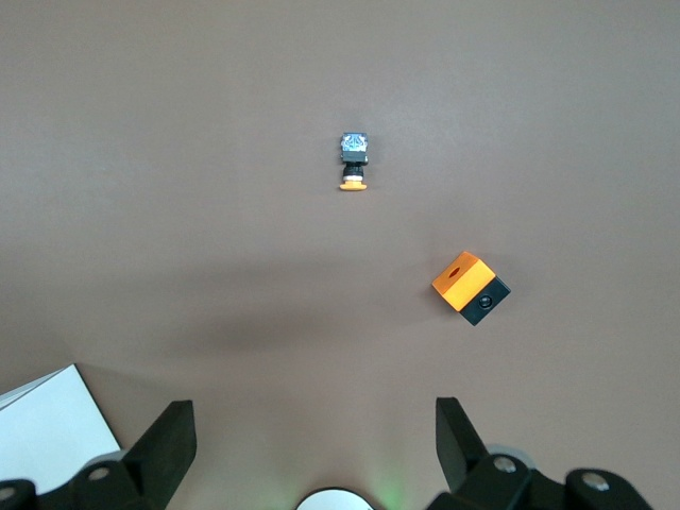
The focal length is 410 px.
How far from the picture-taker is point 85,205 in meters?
0.620

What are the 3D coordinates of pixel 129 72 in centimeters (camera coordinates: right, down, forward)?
(-30.8, -26.5, 58.7)

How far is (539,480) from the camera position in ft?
0.342

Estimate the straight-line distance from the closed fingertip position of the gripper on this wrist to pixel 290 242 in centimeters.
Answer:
47.3

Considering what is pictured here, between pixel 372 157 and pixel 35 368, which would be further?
pixel 35 368

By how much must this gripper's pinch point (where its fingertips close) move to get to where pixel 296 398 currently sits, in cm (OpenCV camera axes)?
(-6.4, 17.2, 50.6)

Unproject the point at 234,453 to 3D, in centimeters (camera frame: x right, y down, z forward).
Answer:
(-18.3, 33.2, 68.9)

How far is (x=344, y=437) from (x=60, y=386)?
44.9 centimetres

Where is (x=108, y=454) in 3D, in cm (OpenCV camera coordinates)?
(-37.2, 31.4, 64.7)

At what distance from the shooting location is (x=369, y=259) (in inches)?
24.69

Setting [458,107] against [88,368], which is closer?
[458,107]

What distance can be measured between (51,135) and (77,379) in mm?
381

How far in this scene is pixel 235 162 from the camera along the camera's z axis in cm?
60.6

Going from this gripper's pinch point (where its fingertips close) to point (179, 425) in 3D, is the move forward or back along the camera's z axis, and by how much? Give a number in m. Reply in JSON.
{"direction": "back", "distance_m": 0.026}

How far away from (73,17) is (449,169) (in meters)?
0.577

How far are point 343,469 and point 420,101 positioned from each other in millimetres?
602

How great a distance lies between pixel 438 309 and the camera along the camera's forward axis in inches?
25.14

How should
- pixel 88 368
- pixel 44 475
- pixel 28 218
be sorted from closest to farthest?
pixel 44 475 < pixel 28 218 < pixel 88 368

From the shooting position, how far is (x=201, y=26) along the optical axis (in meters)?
0.574

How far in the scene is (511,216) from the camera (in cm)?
61.3

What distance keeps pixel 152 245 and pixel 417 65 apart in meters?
0.474

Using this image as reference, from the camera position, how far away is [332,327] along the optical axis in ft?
2.122

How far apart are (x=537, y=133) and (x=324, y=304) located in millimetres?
403

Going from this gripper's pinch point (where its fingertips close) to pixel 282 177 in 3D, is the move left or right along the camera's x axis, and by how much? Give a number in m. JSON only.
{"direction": "left", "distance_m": 0.079}

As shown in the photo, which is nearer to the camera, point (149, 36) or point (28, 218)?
point (149, 36)

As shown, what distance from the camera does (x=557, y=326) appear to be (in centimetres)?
64.1

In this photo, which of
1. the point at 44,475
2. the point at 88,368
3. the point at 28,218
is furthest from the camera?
the point at 88,368
